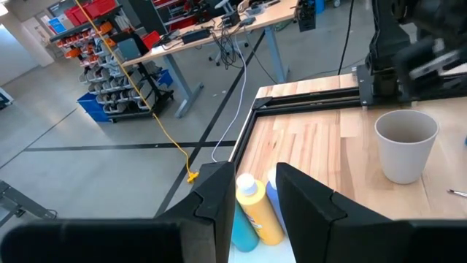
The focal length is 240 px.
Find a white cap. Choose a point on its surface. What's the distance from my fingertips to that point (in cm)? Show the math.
Where the fingertips would meet: at (257, 174), depth ≈ 11.0 cm
White cap: at (245, 180), depth ≈ 35.6 cm
Ahead = object depth - fingertip depth = 35.6 - 11.0 = 24.6 cm
Right of the fingertips ≈ 0.5 cm
Down from the fingertips ≈ 5.1 cm
Distance = √(ahead² + right² + down²) = √(24.6² + 0.5² + 5.1²) = 25.1 cm
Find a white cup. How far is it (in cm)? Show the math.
Position in the image: (406, 128)
Edge pixels: (387, 177), (413, 110)
Span in the image = √((413 - 387)² + (177 - 110)²) = 72 px
True span ≈ 12.9 cm
Distance from the camera = focal length · true span / span in the image = 240 · 12.9 / 72 = 43.0 cm
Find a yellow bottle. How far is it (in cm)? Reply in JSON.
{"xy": [252, 197], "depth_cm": 35.8}
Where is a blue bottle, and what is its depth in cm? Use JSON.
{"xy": [245, 239], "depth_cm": 41.3}
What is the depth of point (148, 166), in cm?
220.3
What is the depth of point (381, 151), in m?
0.41
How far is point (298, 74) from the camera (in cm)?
262.5
